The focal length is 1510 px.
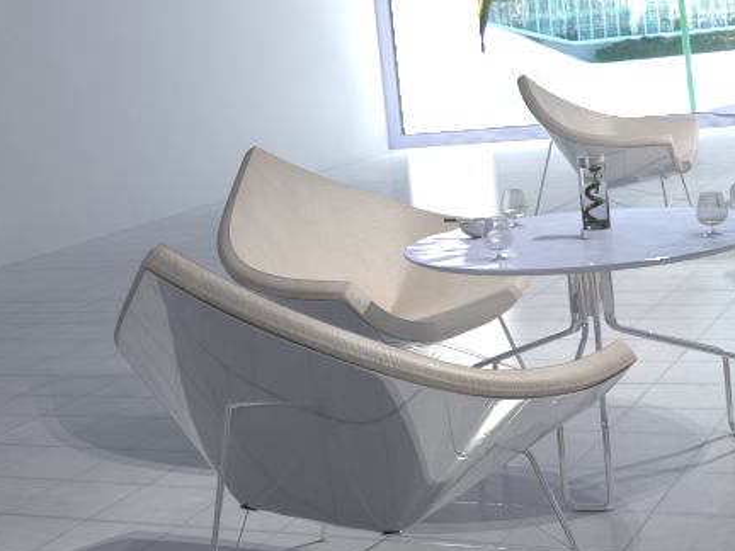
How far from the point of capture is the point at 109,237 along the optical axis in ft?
28.8

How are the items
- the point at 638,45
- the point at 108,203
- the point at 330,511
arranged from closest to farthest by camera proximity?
1. the point at 330,511
2. the point at 108,203
3. the point at 638,45

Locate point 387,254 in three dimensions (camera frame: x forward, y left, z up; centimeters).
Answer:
(435, -5, 6)

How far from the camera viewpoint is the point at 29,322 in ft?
20.4

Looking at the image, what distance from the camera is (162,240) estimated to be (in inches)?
329

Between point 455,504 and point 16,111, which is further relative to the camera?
point 16,111

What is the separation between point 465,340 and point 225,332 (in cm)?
270

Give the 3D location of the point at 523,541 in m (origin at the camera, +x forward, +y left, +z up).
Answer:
(3.12, -0.31, -0.54)

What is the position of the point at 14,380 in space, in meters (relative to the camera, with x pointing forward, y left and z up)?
(5.11, 1.21, -0.36)

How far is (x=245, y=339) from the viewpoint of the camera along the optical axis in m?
2.38

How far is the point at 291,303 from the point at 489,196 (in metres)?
5.22

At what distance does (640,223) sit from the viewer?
3598 millimetres

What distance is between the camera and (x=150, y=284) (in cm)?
240

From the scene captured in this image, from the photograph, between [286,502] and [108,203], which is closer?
[286,502]

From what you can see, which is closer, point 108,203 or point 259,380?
point 259,380

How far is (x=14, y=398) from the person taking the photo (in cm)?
483

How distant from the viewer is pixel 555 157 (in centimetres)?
1064

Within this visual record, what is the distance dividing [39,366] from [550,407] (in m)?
3.15

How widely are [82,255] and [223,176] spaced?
2249 millimetres

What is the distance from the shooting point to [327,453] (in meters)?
2.50

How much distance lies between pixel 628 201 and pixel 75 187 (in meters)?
3.11

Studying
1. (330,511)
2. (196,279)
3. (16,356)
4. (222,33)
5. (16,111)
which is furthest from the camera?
(222,33)
